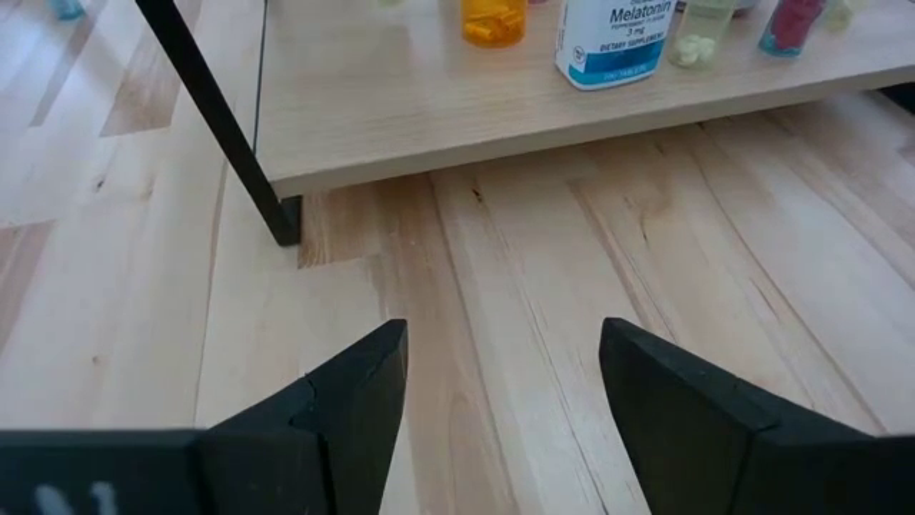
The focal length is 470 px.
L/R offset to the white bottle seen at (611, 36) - 0.056 metres to the right
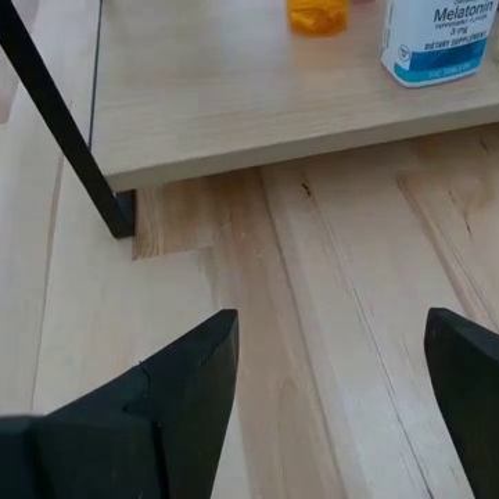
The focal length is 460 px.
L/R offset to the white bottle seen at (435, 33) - 0.055 metres to the right
